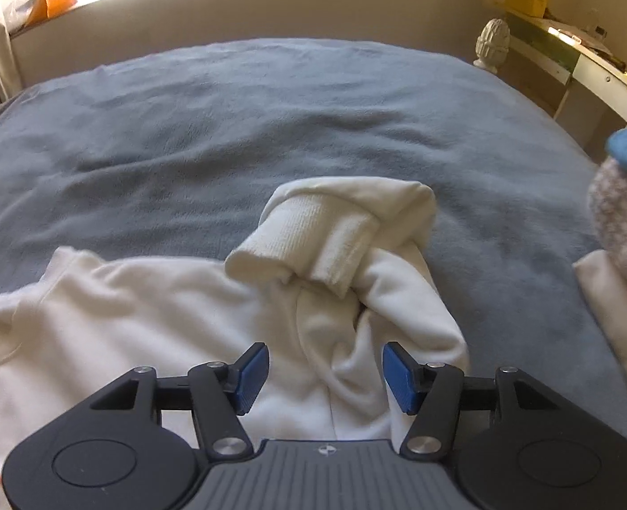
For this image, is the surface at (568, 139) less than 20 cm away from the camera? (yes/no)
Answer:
No
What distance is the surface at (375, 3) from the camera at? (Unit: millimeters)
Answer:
Around 1022 mm.
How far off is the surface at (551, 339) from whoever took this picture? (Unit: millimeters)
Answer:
Estimated at 202 mm.
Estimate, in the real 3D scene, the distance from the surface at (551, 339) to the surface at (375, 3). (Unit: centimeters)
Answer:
It's about 134.0 cm.
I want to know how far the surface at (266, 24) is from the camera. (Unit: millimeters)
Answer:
It's roughly 1055 mm from the lens.
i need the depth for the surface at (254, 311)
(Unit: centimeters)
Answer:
19.3 cm.
